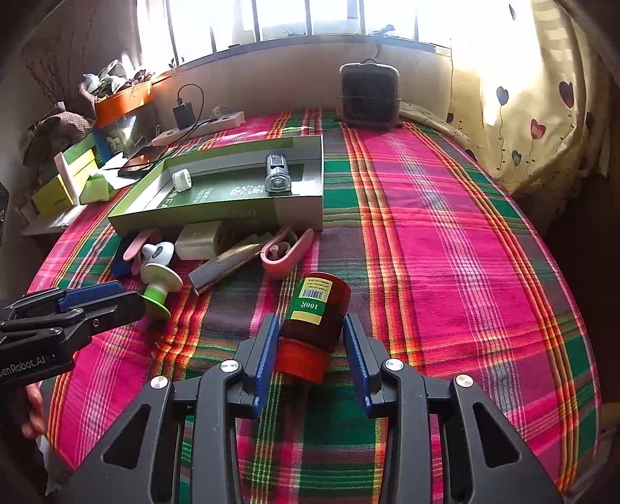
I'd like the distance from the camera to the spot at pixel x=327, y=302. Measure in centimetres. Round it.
11 centimetres or so.

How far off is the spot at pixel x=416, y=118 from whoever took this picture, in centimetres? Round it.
The camera is 43 centimetres from the spot at pixel x=416, y=118.

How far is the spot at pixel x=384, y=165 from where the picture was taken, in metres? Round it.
Roughly 0.28 metres.

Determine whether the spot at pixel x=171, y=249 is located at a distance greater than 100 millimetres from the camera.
Yes.

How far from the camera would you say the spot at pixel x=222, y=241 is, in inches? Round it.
7 inches, roughly.

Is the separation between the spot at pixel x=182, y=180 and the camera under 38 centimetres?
Yes.

